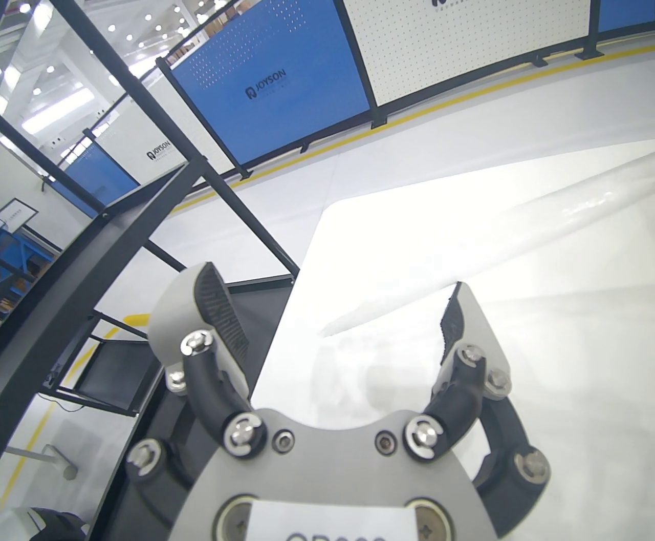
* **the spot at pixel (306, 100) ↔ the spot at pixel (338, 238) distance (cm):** 208.8
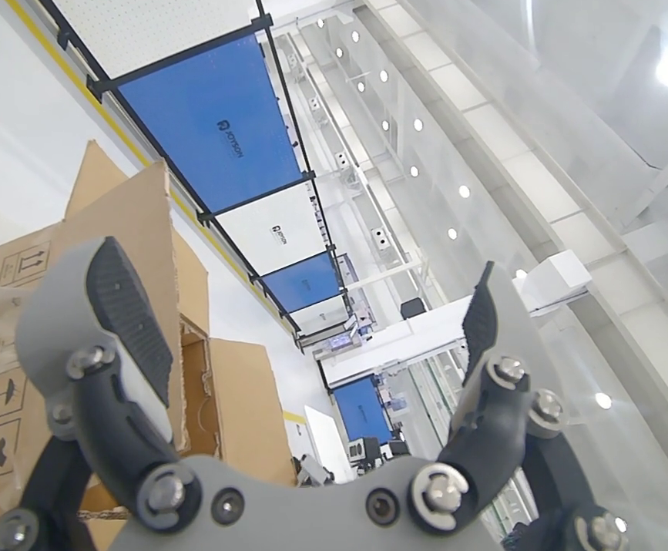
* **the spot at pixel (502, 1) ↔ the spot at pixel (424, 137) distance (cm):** 356.0
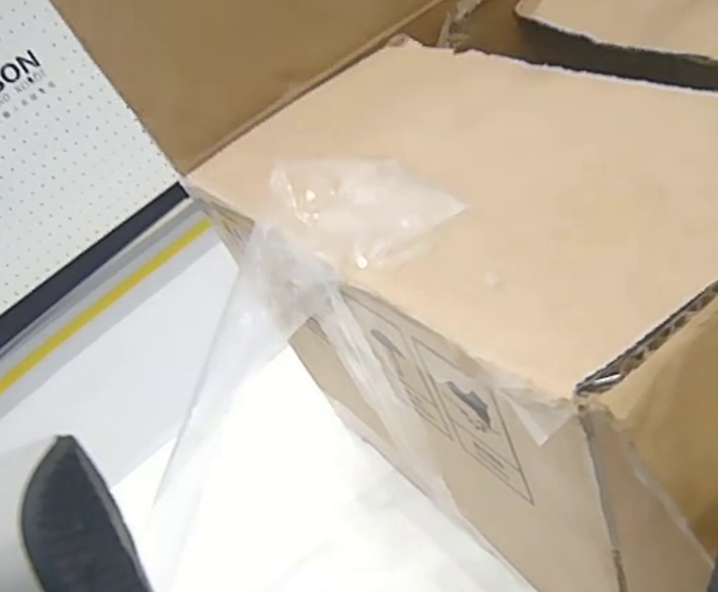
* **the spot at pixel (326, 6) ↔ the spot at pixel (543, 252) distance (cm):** 22.0
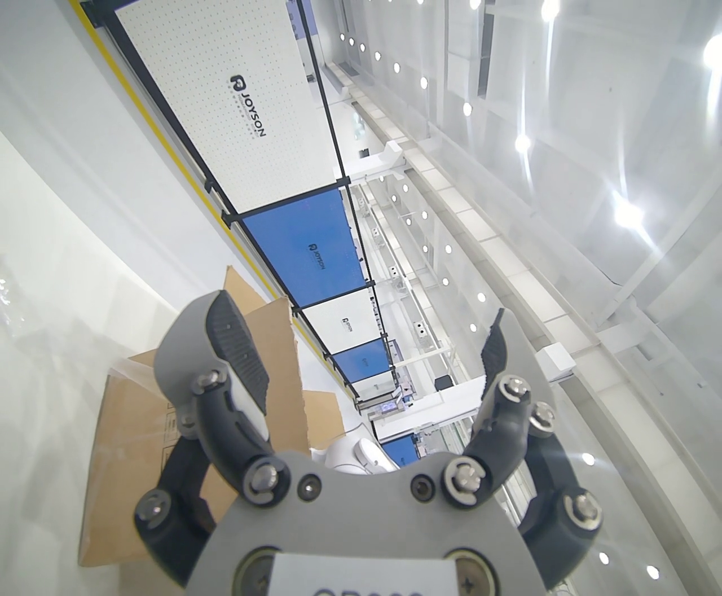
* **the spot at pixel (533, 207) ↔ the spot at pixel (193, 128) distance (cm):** 918.9
